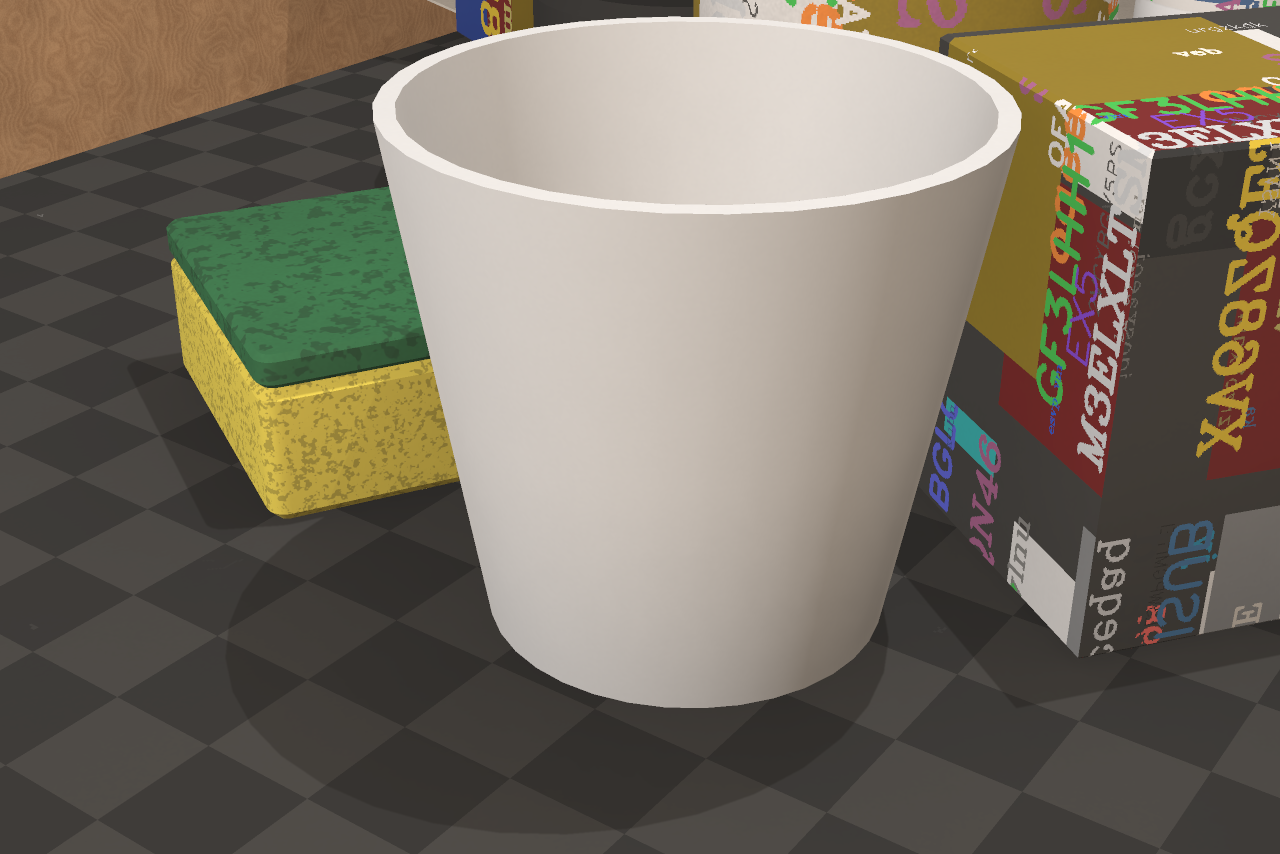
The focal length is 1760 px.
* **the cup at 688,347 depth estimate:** 21 cm
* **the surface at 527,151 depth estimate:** 27 cm
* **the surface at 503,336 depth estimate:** 22 cm
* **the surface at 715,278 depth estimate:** 21 cm
